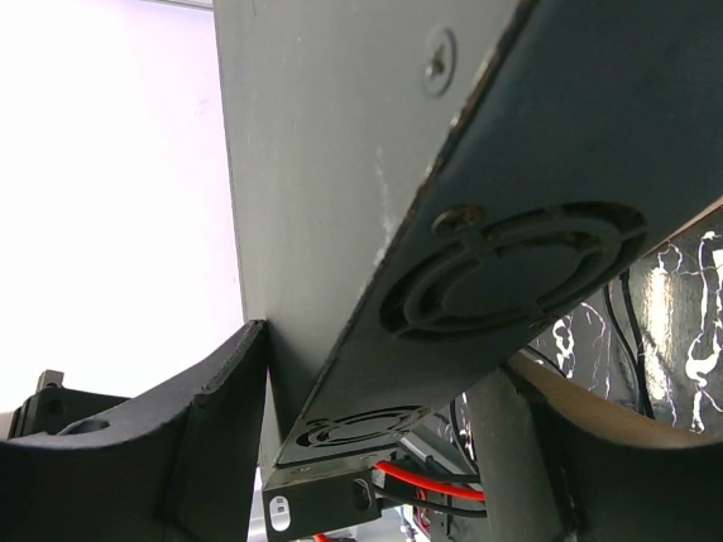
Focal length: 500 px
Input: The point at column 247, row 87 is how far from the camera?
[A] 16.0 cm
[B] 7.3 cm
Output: [A]
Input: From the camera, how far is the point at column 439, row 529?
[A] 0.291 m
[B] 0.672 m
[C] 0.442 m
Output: [B]
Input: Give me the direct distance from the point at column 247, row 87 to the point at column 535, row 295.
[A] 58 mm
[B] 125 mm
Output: [B]
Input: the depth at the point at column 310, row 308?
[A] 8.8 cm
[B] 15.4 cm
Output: [A]
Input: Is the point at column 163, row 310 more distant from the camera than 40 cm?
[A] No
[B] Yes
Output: [B]
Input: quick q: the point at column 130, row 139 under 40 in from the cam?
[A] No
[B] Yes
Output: [B]
